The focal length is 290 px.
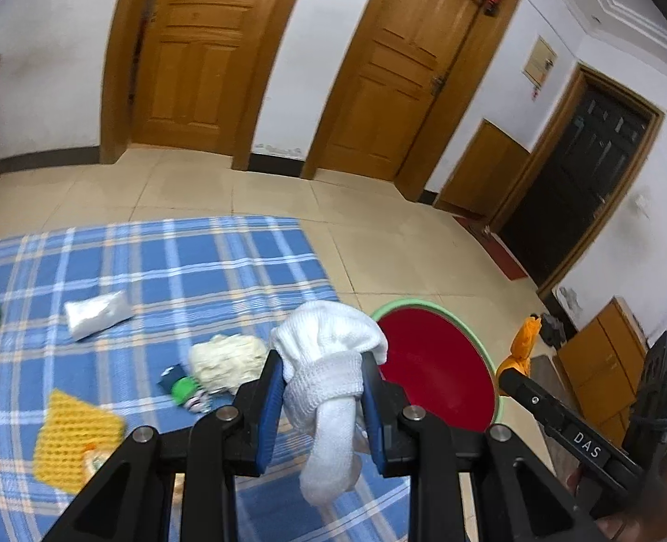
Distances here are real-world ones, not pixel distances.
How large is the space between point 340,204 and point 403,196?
28.36 inches

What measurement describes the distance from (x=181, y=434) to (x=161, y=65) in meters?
2.046

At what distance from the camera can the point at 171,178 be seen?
1.374m

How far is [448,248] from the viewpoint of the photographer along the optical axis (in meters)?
1.849

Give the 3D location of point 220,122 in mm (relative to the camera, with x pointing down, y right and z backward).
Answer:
(-980, -724, -1593)

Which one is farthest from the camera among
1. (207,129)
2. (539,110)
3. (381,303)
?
(539,110)

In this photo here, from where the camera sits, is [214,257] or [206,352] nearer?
[206,352]

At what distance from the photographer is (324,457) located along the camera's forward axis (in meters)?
0.084

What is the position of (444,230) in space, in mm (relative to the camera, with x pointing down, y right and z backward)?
(-314, 843, -2058)

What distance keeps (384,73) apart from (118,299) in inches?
80.49

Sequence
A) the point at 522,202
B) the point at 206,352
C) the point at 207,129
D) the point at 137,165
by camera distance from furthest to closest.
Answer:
the point at 522,202, the point at 207,129, the point at 137,165, the point at 206,352

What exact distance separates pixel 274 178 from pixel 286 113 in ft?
1.391

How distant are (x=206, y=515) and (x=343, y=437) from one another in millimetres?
59

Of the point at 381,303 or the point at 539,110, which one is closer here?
the point at 381,303

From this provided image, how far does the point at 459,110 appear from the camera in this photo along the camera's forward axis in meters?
1.687

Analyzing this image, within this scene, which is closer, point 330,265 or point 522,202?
point 330,265

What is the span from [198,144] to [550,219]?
2883 millimetres

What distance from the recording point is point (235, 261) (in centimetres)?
34.3

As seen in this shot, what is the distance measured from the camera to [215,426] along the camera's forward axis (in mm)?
69

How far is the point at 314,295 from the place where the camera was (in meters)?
0.347

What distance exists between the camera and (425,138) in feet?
6.558

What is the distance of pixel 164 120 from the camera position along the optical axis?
1.478m

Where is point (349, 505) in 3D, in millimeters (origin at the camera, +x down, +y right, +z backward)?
(196, 15, -182)
